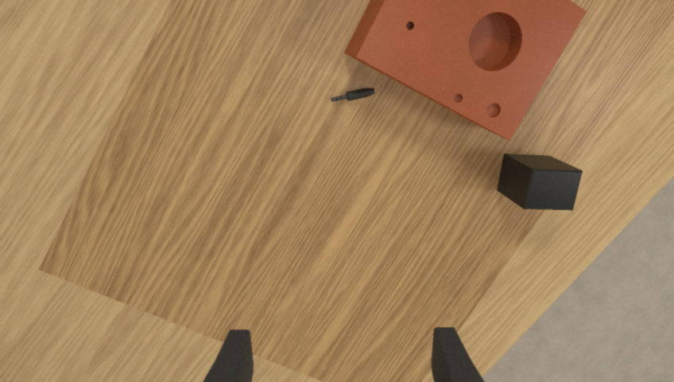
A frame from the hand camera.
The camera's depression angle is 69 degrees.
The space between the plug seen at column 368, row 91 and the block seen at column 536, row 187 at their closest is 14 cm.
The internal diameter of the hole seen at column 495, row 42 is 4 cm.
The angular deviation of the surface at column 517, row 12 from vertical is 90 degrees.
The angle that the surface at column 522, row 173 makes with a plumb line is 0 degrees.
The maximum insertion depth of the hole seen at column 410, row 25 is 1 cm.
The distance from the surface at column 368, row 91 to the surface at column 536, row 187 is 16 cm.
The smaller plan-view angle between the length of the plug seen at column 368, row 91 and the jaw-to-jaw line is 10 degrees.
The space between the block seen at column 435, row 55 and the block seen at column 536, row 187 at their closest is 3 cm.
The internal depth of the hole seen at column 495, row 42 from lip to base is 2 cm.
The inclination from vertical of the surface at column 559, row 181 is 90 degrees.
